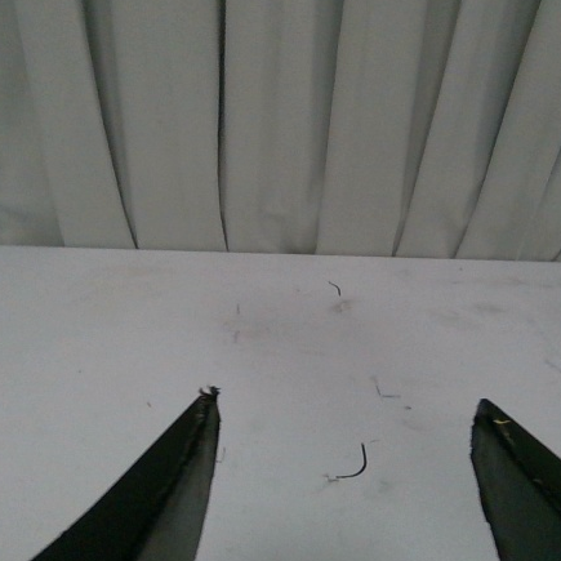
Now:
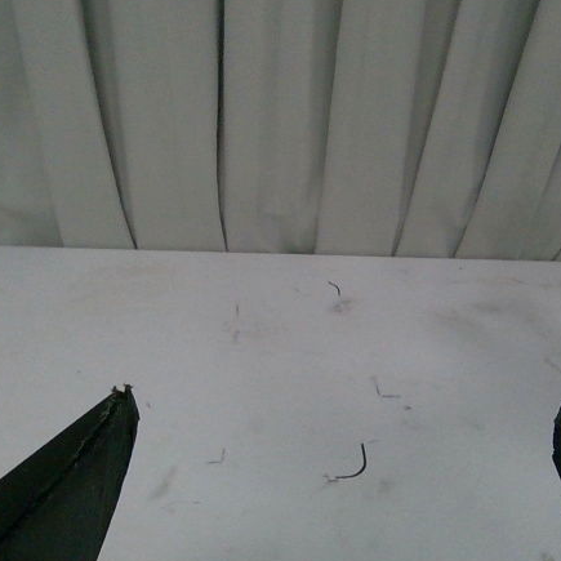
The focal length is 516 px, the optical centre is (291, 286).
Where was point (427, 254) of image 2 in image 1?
[427, 255]
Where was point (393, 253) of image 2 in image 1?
[394, 253]
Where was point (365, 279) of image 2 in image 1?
[366, 279]
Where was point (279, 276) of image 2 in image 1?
[279, 276]
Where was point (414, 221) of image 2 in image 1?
[415, 221]
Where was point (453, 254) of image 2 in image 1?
[453, 255]
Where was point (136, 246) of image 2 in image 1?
[136, 246]
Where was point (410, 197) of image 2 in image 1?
[411, 198]
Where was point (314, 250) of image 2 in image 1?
[314, 251]
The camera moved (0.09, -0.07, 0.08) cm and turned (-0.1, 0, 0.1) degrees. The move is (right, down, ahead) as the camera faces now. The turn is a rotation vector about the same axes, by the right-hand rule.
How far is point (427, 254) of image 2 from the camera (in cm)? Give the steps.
In image 1: (427, 255)
Lens distortion: small
Corrected for the turn = (427, 255) rotated by (0.1, 0, -0.1) degrees = (427, 254)
Parallax in x = 427 - 427 = 0 px, too small to triangulate
Depth by eye ~ 70.6 cm
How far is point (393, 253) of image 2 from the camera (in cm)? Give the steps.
In image 1: (394, 253)
Lens distortion: small
Corrected for the turn = (394, 253) rotated by (0.1, 0, -0.1) degrees = (394, 252)
Parallax in x = 394 - 393 = 1 px, too small to triangulate
Depth by eye ~ 70.6 cm
